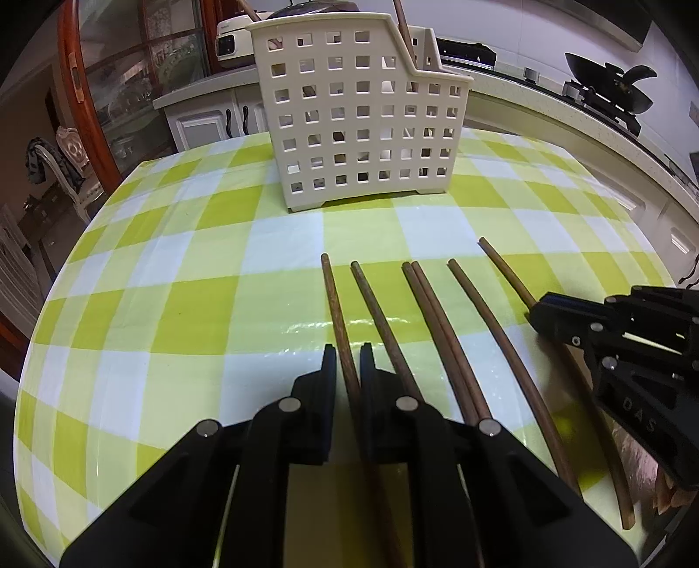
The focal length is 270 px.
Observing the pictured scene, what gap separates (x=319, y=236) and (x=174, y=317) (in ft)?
0.379

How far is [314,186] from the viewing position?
0.633 feet

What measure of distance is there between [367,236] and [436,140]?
0.094 meters

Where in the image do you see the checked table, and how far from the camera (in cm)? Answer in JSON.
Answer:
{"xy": [197, 306], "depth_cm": 15.4}

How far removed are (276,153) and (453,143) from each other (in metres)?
0.134

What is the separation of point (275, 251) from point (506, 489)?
0.180 m

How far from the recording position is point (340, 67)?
123 mm

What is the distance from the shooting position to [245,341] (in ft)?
0.456

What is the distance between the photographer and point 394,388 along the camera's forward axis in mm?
88

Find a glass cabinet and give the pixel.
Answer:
[131, 87]

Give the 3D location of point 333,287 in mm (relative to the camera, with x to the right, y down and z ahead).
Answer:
(-9, 0, 159)

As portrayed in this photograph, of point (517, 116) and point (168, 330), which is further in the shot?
point (517, 116)

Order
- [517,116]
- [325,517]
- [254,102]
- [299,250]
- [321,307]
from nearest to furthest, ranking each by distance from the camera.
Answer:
[325,517]
[321,307]
[299,250]
[517,116]
[254,102]

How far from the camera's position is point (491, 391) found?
116mm

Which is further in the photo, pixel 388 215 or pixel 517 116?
pixel 517 116

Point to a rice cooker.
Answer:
[232, 37]

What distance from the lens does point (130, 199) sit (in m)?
0.266

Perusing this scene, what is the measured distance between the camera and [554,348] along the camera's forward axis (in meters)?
0.126

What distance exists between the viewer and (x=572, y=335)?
0.101 m

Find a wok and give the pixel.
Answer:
[611,83]

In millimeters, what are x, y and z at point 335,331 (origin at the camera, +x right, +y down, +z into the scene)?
(-7, 23, 141)

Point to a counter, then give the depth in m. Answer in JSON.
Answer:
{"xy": [545, 113], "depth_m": 0.307}
